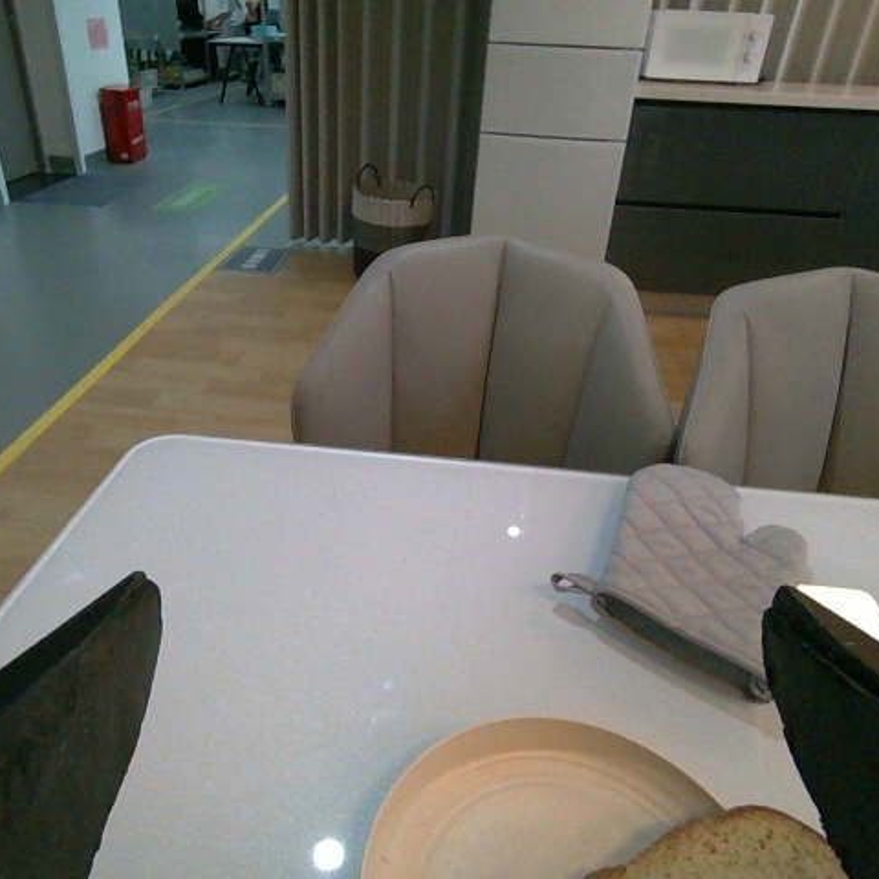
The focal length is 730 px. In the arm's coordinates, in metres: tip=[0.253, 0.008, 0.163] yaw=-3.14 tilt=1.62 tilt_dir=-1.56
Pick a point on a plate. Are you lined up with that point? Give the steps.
Plate: at (522, 806)
Spot straight below the gripper: below the picture
Offset right in the picture ≈ 0.083 m
Offset up in the picture ≈ 0.218 m
Picture right, in the arm's axes = (cos(yaw), sin(yaw)) = (cos(-3.14), sin(-3.14)) = (-1.000, -0.002)
Picture up, in the arm's axes = (-sin(yaw), cos(yaw)) = (0.002, -1.000)
Move = offset right · picture right + offset up · picture up = 0.083 · (-1.000, -0.002) + 0.218 · (0.002, -1.000) = (-0.083, -0.218) m
Goal = tip + move = (0.253, 0.008) + (-0.083, -0.218) = (0.170, -0.210) m
Length of the move = √((-0.083)² + (-0.218)²) = 0.233 m
Lined up (within 0.02 m)? 0.233 ≥ 0.02, so no
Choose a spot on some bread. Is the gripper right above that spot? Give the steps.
Bread: at (740, 845)
Spot straight below the gripper: below the picture
Offset right in the picture ≈ 0.185 m
Offset up in the picture ≈ 0.165 m
Picture right, in the arm's axes = (cos(yaw), sin(yaw)) = (cos(-3.14), sin(-3.14)) = (-1.000, -0.002)
Picture up, in the arm's axes = (-sin(yaw), cos(yaw)) = (0.002, -1.000)
Move = offset right · picture right + offset up · picture up = 0.185 · (-1.000, -0.002) + 0.165 · (0.002, -1.000) = (-0.185, -0.165) m
Goal = tip + move = (0.253, 0.008) + (-0.185, -0.165) = (0.068, -0.157) m
Length of the move = √((-0.185)² + (-0.165)²) = 0.248 m
Lined up (within 0.02 m)? 0.248 ≥ 0.02, so no
